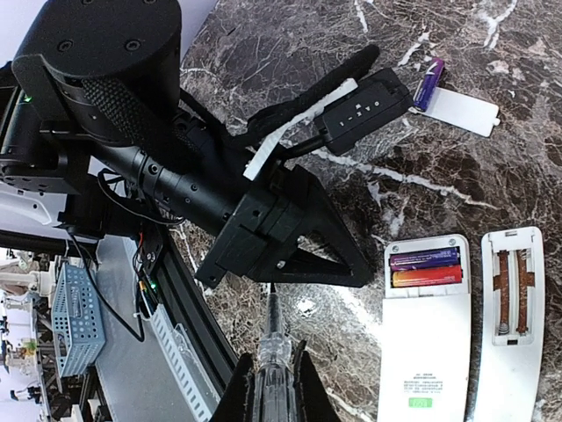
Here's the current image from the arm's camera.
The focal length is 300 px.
How big is the depth gap between the point at (161, 352) and the point at (46, 177)? Roughly is fine. Say it as you would aloud.

twenty-three centimetres

How big is the depth gap between the point at (46, 217) and the point at (403, 338)? Roughly is fine. Say it as you would aloud.

fifteen centimetres

How big is the depth gap between the point at (516, 67) and the point at (255, 392)? Roughly is fine. Say it as you would aloud.

seven centimetres

The point at (515, 81) — depth? Roughly is fine. Say it as you would aloud.

fourteen centimetres

Distance of the point at (516, 67) relative to the point at (403, 338)? Roughly is fine. Say it as you would aloud.

nineteen centimetres

